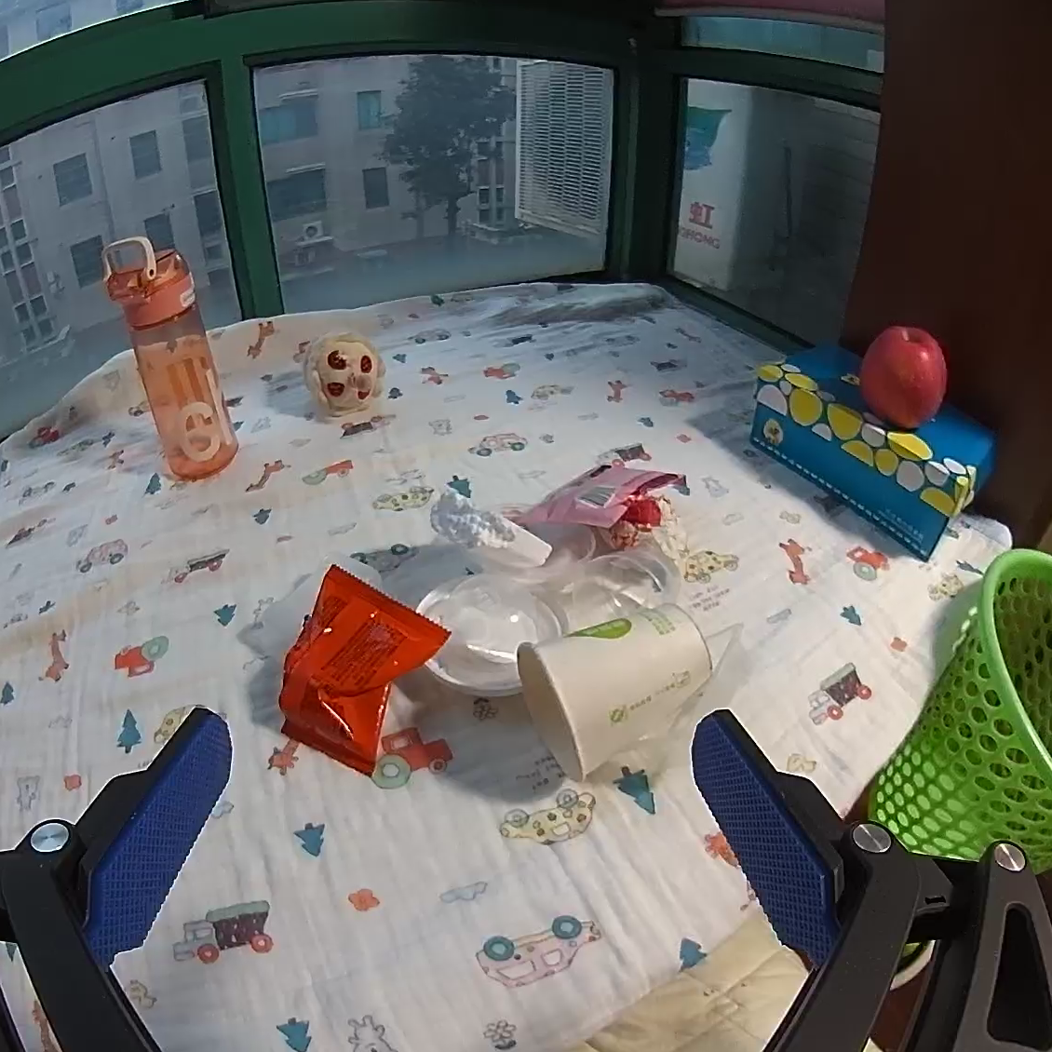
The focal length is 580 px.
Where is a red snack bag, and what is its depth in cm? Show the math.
Location: (357, 642)
Opposite edges: (308, 744), (390, 598)
Size in pixels = √((390 − 308)² + (744 − 598)²) = 167 px
Actual size ≈ 9.7 cm
Depth = focal length × actual size ÷ size in pixels = 580 × 9.7 ÷ 167 = 33.7 cm
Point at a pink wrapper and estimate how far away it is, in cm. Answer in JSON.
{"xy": [595, 500], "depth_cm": 37.8}
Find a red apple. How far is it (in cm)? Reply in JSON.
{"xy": [905, 378], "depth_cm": 34.0}
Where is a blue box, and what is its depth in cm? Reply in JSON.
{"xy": [910, 483], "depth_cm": 35.5}
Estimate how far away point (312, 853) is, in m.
0.256
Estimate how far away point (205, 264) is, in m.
0.605
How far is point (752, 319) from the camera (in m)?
0.747
